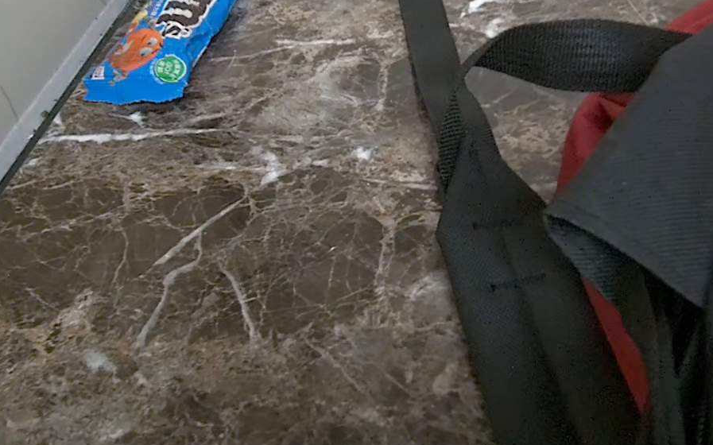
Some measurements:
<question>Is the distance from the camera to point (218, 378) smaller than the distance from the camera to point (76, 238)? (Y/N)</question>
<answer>Y.</answer>
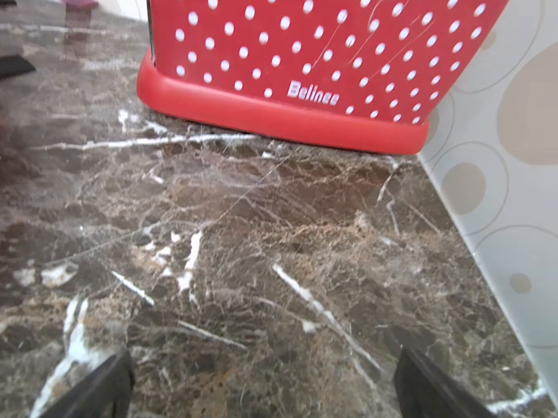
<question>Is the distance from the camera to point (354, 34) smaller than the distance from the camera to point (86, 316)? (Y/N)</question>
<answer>N.</answer>
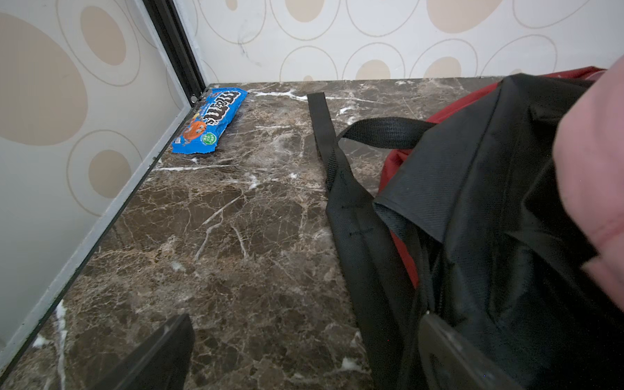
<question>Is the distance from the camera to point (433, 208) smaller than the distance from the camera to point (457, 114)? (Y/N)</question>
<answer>Y.</answer>
